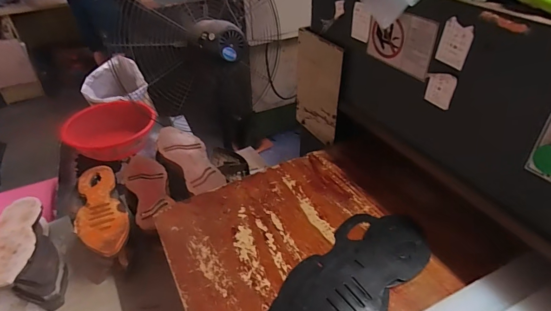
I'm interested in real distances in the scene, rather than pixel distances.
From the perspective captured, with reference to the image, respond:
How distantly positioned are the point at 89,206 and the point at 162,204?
165mm

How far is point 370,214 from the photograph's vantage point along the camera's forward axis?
0.679 metres

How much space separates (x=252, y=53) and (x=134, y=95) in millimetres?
675

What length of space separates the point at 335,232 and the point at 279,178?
179mm

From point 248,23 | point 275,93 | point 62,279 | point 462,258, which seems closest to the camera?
point 462,258

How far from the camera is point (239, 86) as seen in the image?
130.9cm

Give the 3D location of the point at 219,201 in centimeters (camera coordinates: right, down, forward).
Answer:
(-11.4, 9.2, 70.4)

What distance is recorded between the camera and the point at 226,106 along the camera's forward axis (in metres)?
1.280

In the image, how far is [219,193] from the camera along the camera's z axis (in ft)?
2.365

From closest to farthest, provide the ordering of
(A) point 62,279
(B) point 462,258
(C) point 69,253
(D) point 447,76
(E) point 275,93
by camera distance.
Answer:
(D) point 447,76
(B) point 462,258
(A) point 62,279
(C) point 69,253
(E) point 275,93

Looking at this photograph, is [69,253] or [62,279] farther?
[69,253]

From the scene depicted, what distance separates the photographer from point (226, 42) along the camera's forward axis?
108.0 cm

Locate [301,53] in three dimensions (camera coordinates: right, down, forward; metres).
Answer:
(0.066, -0.256, 0.880)

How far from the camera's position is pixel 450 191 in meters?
0.642

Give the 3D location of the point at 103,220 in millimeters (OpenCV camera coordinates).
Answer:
(-369, 139, 751)

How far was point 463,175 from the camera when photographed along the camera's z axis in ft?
2.002

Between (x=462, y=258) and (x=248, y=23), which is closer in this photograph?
(x=462, y=258)

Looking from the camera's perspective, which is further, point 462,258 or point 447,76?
point 462,258

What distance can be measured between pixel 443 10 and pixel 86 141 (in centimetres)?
148.3

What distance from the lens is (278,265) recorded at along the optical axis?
1.960 feet

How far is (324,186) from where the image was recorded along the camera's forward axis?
2.411ft

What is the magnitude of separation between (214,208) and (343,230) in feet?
0.827

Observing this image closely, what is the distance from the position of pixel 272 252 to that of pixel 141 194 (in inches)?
14.56
